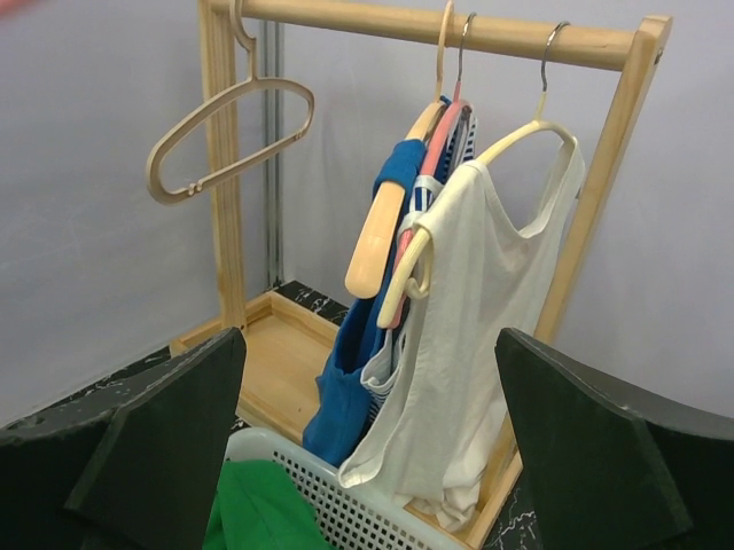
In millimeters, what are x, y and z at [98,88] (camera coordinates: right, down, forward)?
(-392, -274, 636)

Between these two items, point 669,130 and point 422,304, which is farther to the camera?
point 669,130

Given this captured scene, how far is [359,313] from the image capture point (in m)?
0.422

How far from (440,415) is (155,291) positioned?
0.635 metres

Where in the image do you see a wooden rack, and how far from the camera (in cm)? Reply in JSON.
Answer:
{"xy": [459, 29], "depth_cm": 39.4}

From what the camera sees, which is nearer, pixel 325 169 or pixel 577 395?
pixel 577 395

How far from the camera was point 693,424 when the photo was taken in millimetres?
70

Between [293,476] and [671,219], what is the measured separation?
22.71 inches

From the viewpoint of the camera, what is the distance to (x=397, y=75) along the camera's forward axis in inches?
28.45

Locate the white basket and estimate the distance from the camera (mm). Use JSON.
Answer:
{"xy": [333, 493], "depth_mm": 516}

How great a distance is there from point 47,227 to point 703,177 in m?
0.886

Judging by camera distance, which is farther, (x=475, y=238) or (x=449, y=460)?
(x=449, y=460)

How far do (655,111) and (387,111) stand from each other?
394 mm

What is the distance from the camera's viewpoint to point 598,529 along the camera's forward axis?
0.082m

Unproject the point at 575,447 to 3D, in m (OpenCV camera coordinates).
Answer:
(0.042, 0.034, 0.091)

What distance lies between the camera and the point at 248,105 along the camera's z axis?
0.852 metres

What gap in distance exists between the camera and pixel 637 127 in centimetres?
56.1

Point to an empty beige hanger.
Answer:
[229, 126]

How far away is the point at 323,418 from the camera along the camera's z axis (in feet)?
1.670

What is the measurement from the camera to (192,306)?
36.40 inches
